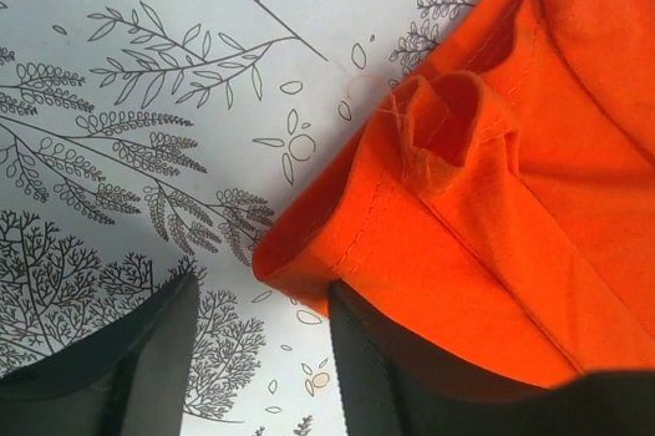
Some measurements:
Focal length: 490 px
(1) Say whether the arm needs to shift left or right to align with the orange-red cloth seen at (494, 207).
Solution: right
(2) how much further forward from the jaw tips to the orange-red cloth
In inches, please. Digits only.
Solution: 0.7
